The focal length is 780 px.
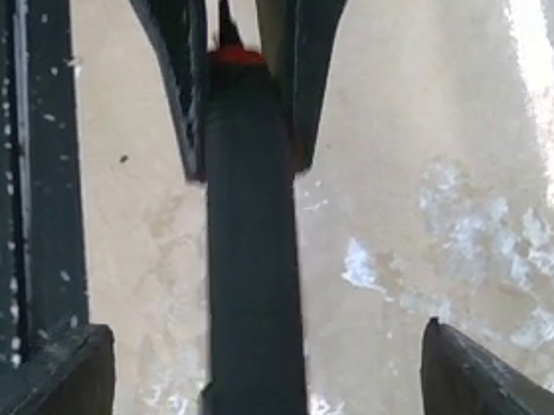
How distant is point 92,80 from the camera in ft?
1.41

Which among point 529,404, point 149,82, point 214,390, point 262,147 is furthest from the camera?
point 149,82

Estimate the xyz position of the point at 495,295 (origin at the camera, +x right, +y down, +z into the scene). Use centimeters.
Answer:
(9.6, 3.9, 34.2)

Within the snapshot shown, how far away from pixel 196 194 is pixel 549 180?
16.8 cm

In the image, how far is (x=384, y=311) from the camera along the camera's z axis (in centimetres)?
35.4

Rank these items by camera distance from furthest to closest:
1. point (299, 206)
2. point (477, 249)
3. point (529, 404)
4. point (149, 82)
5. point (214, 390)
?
point (149, 82) → point (299, 206) → point (477, 249) → point (214, 390) → point (529, 404)

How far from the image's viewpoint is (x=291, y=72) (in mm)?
151

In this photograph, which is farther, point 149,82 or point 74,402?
point 149,82

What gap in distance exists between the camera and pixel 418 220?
36.0 cm

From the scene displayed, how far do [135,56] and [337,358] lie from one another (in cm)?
19.6

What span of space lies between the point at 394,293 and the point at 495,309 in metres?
0.04

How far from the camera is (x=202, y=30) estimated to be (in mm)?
140

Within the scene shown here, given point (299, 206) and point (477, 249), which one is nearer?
point (477, 249)

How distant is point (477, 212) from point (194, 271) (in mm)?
138

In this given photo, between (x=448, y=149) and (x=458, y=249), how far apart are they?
0.157 ft

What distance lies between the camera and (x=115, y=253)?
0.40m

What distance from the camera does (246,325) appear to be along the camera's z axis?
0.13 m

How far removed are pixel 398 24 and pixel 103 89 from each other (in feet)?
0.53

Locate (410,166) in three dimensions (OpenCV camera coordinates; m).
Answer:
(0.062, -0.019, 0.367)

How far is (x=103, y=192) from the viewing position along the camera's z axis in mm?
410

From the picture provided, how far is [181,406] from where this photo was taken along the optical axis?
1.213ft

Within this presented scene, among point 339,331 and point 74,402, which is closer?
point 74,402

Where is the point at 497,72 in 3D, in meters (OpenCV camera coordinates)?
(0.103, -0.063, 0.367)
